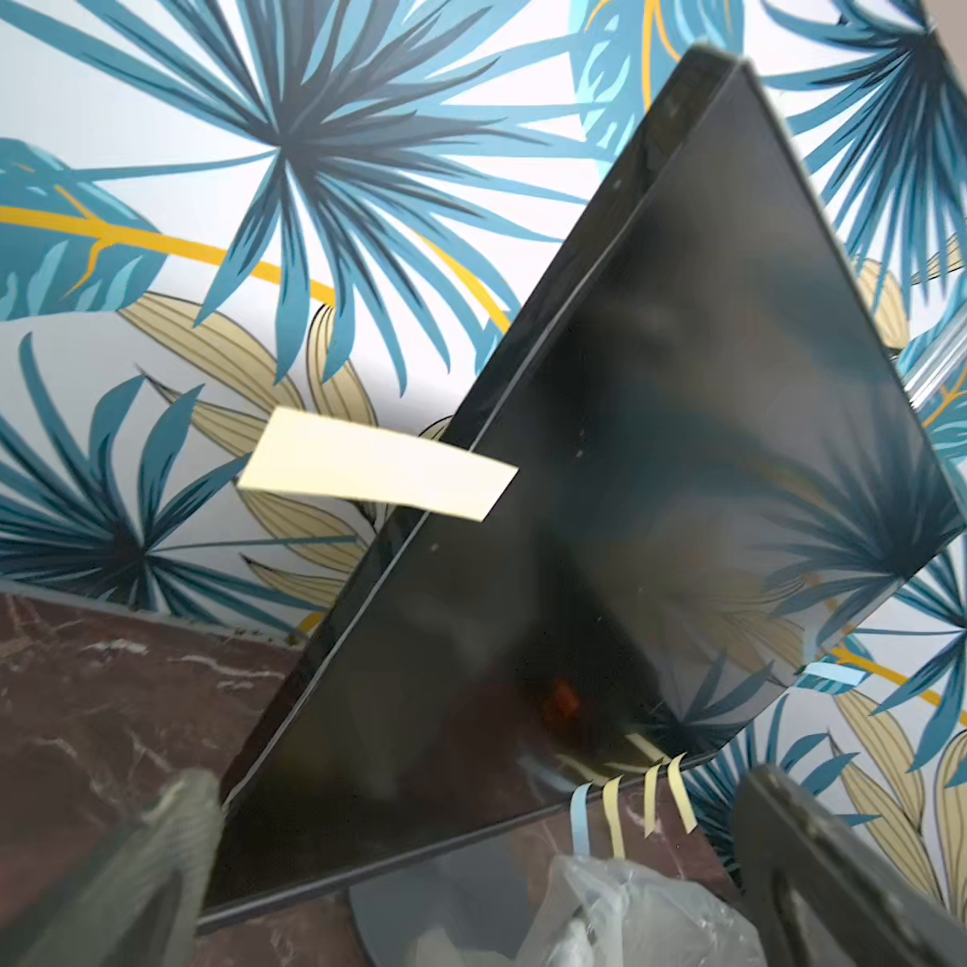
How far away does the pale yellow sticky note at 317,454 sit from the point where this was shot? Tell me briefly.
About 11.5 centimetres from the camera.

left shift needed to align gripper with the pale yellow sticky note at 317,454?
Yes

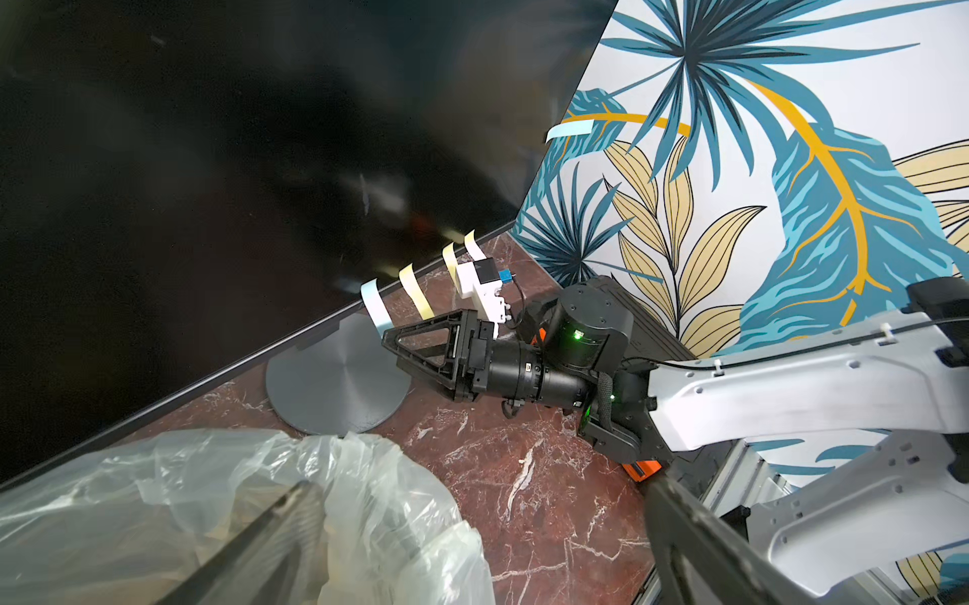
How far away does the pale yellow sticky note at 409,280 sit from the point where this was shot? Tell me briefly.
About 41.2 centimetres from the camera.

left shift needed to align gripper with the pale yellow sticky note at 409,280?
Yes

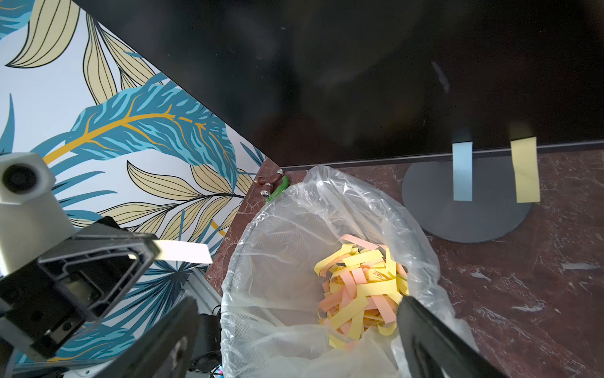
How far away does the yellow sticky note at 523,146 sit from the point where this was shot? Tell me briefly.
About 23.6 centimetres from the camera.

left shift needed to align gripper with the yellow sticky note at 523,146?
No

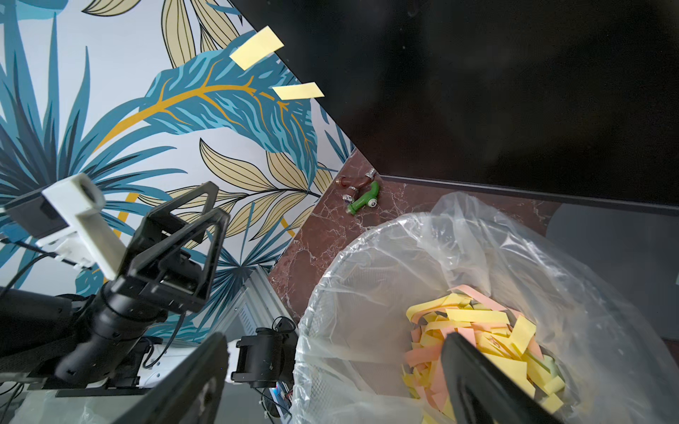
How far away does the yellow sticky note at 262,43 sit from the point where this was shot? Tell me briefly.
About 22.5 centimetres from the camera.

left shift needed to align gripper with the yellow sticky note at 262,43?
Yes

